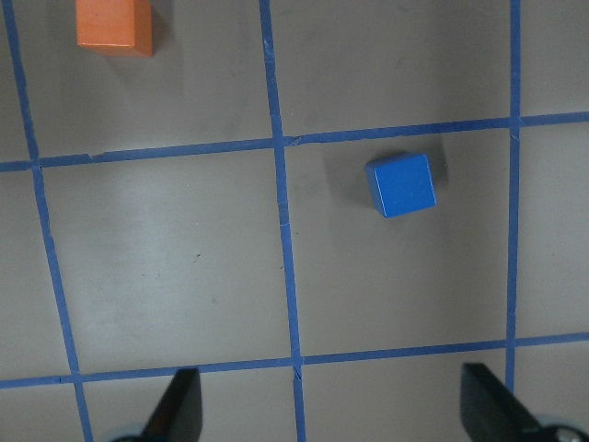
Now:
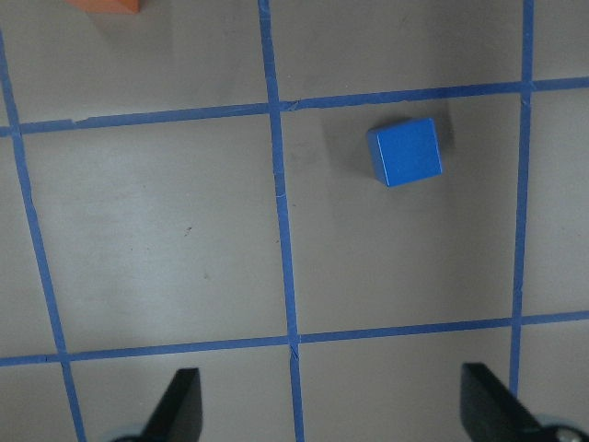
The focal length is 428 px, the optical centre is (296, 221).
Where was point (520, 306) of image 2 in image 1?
[514, 328]
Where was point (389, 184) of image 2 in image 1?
[387, 215]
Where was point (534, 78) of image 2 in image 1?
[522, 114]
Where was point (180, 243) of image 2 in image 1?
[189, 269]
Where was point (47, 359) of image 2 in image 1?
[61, 380]
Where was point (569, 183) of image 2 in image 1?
[558, 212]
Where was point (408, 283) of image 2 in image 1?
[406, 307]
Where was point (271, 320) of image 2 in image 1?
[276, 343]
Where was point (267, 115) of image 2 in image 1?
[272, 149]
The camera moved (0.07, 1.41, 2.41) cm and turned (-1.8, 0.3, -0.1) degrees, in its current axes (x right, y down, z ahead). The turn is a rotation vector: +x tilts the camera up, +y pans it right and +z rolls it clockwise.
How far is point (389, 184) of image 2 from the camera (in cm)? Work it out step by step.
Match in image 1: (387, 215)
Lens distortion: small
With the camera's turn undone = (387, 215) rotated by (1.8, -0.3, 0.1) degrees = (385, 202)
Shift in y = 202 − 184 = 18 px
Pixels from centre = 202 − 221 = -19 px
Depth = (focal length × move down − pixels from centre × move ahead) ÷ shift = (428 × 1.41 − (-19) × 2.41) ÷ 18 = (603.48 − (-45.79)) ÷ 18 = 649.27 ÷ 18 = 36.1 cm
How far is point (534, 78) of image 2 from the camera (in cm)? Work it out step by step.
Match in image 1: (522, 114)
Lens distortion: small
With the camera's turn undone = (522, 114) rotated by (1.8, -0.3, 0.1) degrees = (521, 100)
Shift in y = 100 − 78 = 22 px
Pixels from centre = 100 − 221 = -121 px
Depth = (focal length × move down − pixels from centre × move ahead) ÷ shift = (428 × 1.41 − (-121) × 2.41) ÷ 22 = (603.48 − (-291.61)) ÷ 22 = 895.09 ÷ 22 = 40.7 cm
